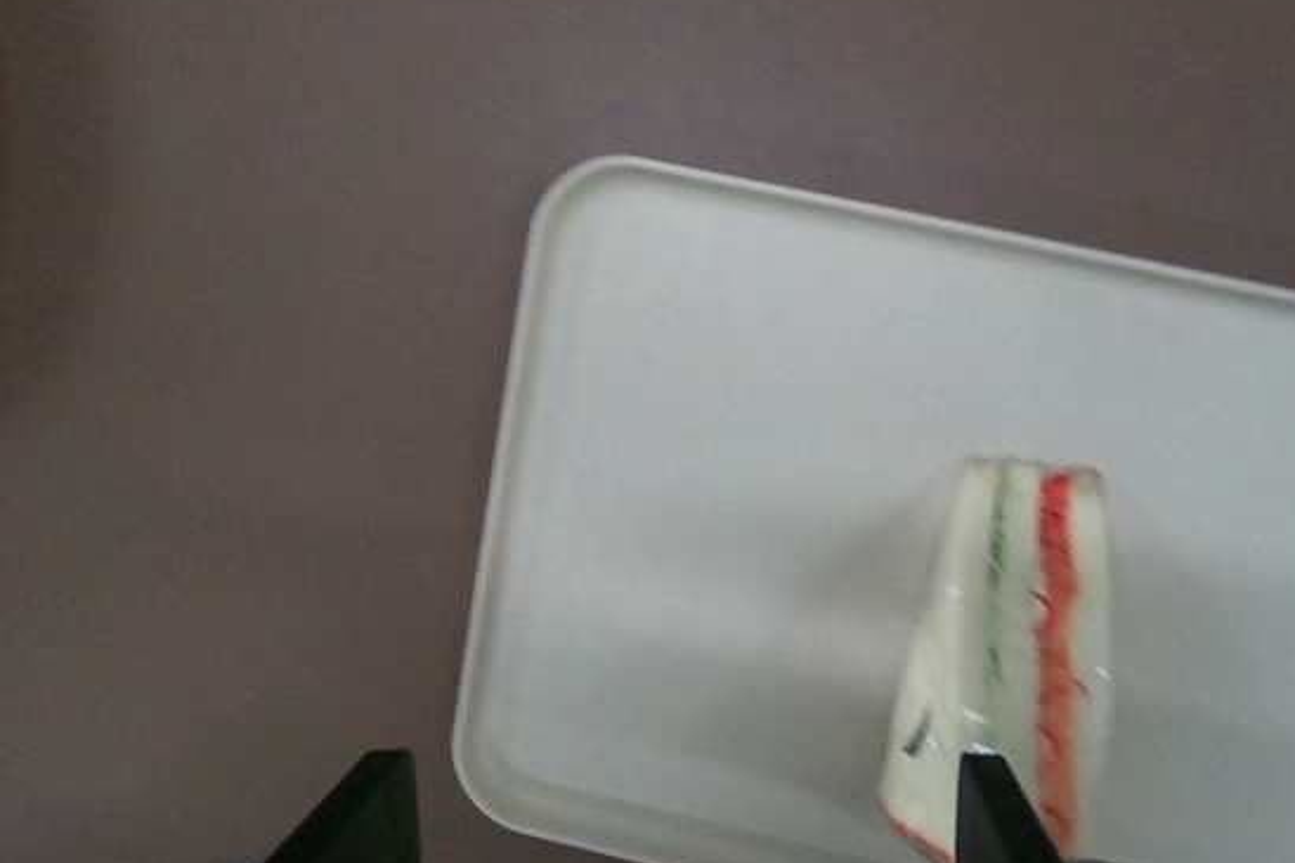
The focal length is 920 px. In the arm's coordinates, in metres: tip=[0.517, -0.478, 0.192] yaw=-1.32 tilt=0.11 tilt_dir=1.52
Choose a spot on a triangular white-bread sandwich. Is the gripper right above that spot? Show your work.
Triangular white-bread sandwich: at (1005, 672)
Spot straight below the gripper: (781, 544)
Gap right in the image ≈ 0.076 m
Gap up in the image ≈ -0.030 m
Image right, in the arm's axes = (cos(yaw), sin(yaw)) = (cos(-1.32), sin(-1.32)) = (0.248, -0.969)
Image up, in the arm's axes = (-sin(yaw), cos(yaw)) = (0.969, 0.248)
Move = gap right * image right + gap up * image up = 0.076 * (0.248, -0.969) + (-0.030) * (0.969, 0.248) = (-0.010, -0.081) m
Target = tip + move = (0.517, -0.478) + (-0.010, -0.081) = (0.507, -0.559) m
Distance to move = sqrt((-0.010)^2 + (-0.081)^2) = 0.082 m
Lined up (within 0.02 m)? 0.082 >= 0.02, so no
